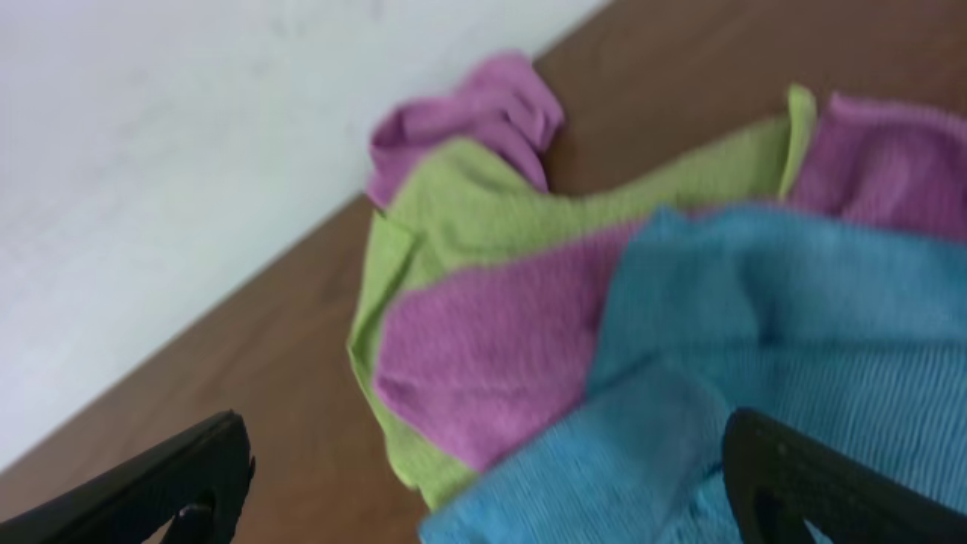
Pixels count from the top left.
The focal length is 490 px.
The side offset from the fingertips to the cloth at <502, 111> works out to fifteen millimetres to the right.
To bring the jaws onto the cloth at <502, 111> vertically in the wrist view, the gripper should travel twenty-seven millimetres up.
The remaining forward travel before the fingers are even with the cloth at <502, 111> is three hundred eight millimetres.
